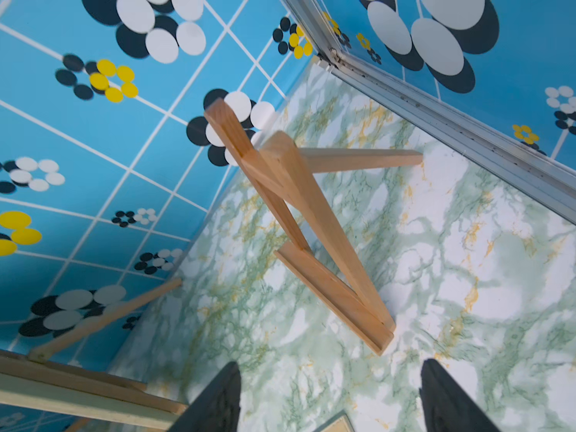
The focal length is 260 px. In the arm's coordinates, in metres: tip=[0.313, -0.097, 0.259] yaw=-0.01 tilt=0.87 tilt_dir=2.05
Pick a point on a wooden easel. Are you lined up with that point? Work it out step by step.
Wooden easel: pixel (279, 168)
Where the gripper would land if lowered straight down: (428, 329)
Offset right in the image ≈ -0.030 m
Offset up in the image ≈ 0.087 m
Image right, in the arm's axes = (cos(yaw), sin(yaw)) = (cos(-0.01), sin(-0.01)) = (1.000, -0.010)
Image up, in the arm's axes = (-sin(yaw), cos(yaw)) = (0.010, 1.000)
Move = offset right × image right + offset up × image up = -0.030 × (1.000, -0.010) + 0.087 × (0.010, 1.000) = (-0.029, 0.087) m
New position = tip + move = (0.313, -0.097) + (-0.029, 0.087) = (0.284, -0.010) m
Distance to move = √((-0.029)² + 0.087²) = 0.092 m
Lined up (within 0.02 m)? 0.092 ≥ 0.02, so no
